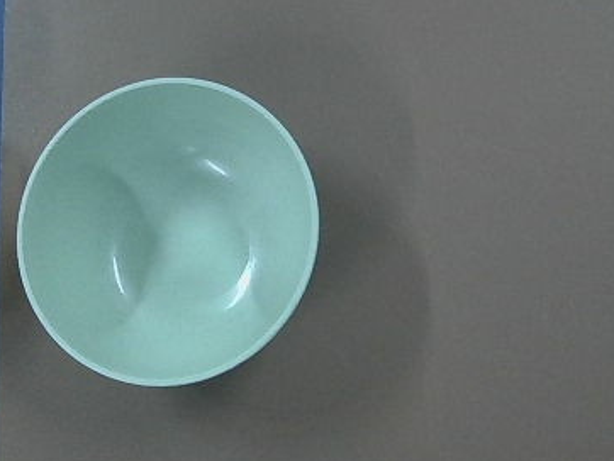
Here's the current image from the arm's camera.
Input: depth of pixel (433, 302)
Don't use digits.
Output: thirty-seven centimetres
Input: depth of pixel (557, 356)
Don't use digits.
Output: thirty-six centimetres
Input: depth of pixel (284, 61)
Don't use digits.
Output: forty centimetres
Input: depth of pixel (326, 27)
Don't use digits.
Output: forty centimetres
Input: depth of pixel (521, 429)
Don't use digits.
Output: thirty-six centimetres
